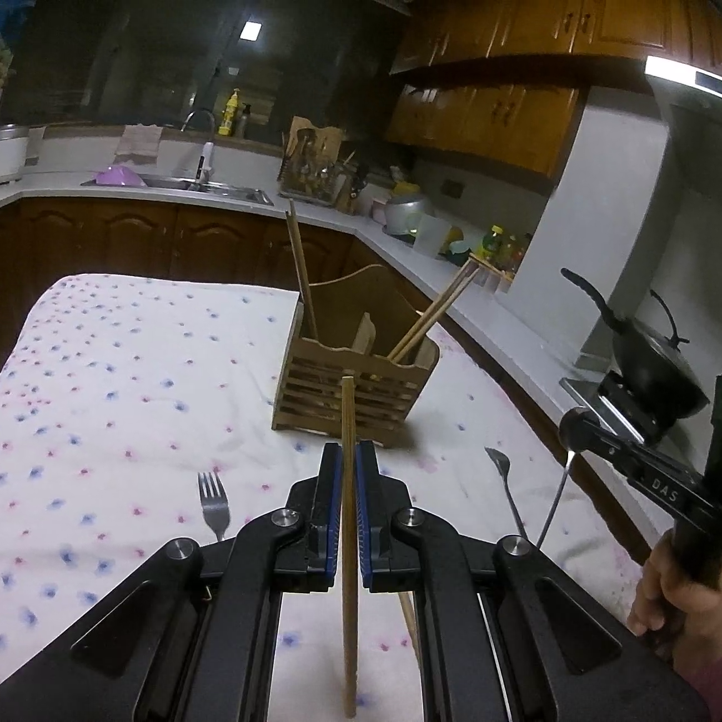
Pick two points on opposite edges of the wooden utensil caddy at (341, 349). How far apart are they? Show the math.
Actual size: about 14.9 cm
Endpoints: (287, 340), (434, 367)
Size in pixels = sqrt((434 - 287)^2 + (367 - 340)^2) = 149 px
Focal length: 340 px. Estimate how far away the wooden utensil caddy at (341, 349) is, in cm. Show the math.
Depth = focal length * actual size / size in pixels = 340 * 14.9 / 149 = 34.0 cm
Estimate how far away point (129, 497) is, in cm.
23.3
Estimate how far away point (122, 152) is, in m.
1.182
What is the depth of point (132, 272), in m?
1.126
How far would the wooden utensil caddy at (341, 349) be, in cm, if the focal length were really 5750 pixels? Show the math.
Depth = focal length * actual size / size in pixels = 5750 * 14.9 / 149 = 575.0 cm
